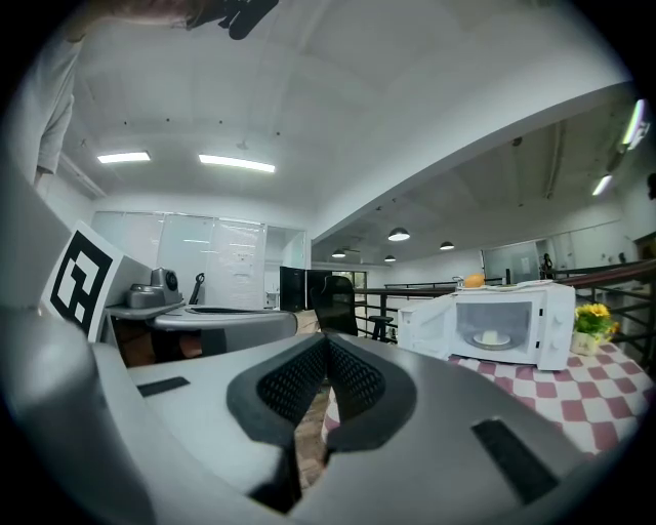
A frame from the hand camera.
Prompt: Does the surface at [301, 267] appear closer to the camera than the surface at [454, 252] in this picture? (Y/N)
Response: Y

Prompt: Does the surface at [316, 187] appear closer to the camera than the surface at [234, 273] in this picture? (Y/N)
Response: N

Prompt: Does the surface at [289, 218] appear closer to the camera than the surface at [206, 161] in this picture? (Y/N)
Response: N

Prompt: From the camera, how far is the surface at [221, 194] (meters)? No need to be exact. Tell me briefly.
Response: Its depth is about 2.8 meters.

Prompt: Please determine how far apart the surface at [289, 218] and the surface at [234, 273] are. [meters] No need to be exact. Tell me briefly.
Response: About 1.7 meters, straight-line.

